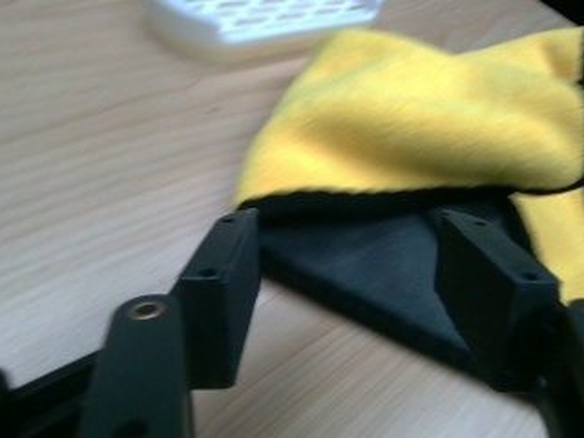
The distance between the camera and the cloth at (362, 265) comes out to 157 millimeters.
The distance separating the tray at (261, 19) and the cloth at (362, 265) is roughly 168 millimeters.
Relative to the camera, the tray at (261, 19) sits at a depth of 239 millimeters.
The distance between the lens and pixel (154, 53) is 213 millimeters.
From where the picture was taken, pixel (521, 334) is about 69 millimeters away.
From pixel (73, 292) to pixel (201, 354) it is 78 millimeters.
